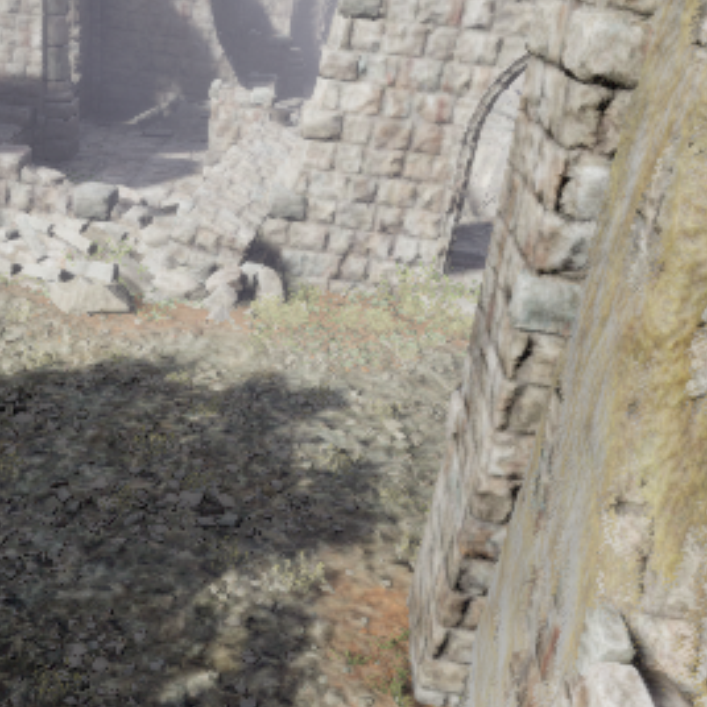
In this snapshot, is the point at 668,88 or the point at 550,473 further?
the point at 550,473

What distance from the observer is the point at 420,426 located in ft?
36.3

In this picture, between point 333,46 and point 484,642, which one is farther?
point 333,46

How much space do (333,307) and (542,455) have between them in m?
9.26

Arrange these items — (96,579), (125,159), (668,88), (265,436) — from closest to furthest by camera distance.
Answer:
(668,88) < (96,579) < (265,436) < (125,159)

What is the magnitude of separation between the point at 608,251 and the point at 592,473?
123 cm

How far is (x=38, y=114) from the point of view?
1806 centimetres

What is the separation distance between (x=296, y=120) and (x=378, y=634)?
18733 mm

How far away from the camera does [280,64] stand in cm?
2733

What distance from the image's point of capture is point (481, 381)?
20.5 feet

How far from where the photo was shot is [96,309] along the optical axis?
12686mm

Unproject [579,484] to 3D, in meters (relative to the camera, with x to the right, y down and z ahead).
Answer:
(1.19, 0.73, 4.79)

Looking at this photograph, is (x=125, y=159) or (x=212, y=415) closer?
(x=212, y=415)

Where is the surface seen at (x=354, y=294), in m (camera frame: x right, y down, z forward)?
(-0.08, -1.02, 15.21)

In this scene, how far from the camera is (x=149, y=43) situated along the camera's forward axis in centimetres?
2285

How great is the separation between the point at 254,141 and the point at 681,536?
14133 mm

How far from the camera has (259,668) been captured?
6.76 m

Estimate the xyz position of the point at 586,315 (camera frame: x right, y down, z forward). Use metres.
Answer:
(1.29, -0.20, 5.10)

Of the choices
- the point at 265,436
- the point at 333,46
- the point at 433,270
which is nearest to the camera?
the point at 265,436

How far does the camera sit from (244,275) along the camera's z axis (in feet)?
45.5

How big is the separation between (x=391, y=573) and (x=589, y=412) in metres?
3.95

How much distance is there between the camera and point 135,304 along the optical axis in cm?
1339

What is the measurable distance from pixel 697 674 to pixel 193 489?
5.60 metres
